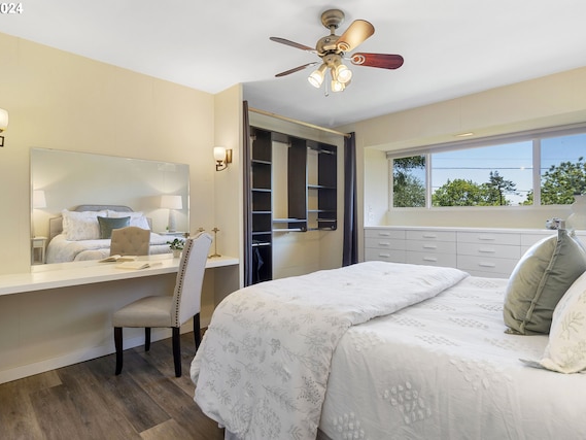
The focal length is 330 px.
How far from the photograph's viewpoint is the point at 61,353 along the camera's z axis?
267 centimetres

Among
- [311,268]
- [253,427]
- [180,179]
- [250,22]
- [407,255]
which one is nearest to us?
[253,427]

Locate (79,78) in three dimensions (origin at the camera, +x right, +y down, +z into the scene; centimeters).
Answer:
(-171, -114, 275)

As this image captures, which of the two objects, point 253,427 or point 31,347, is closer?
point 253,427

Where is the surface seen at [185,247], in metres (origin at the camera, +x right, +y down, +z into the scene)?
(-0.76, 0.20, 2.41)

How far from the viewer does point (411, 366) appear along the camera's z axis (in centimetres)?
106

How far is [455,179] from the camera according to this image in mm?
4319

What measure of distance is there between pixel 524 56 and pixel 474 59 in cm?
39

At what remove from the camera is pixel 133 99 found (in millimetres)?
3032

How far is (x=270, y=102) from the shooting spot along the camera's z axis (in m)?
3.89

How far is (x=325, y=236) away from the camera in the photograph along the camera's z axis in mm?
5054

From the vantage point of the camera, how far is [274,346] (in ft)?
4.60

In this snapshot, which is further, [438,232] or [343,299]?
[438,232]

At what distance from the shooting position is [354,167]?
4598mm

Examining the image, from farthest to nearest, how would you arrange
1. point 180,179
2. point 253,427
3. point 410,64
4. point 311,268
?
1. point 311,268
2. point 180,179
3. point 410,64
4. point 253,427

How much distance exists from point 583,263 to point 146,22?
2753 millimetres

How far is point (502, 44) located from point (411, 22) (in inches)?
33.3

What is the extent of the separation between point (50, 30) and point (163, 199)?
147 cm

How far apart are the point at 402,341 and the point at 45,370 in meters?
2.76

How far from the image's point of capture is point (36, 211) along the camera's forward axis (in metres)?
2.56

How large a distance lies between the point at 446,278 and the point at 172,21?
2428mm

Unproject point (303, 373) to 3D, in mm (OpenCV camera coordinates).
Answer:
(41, 589, 1278)
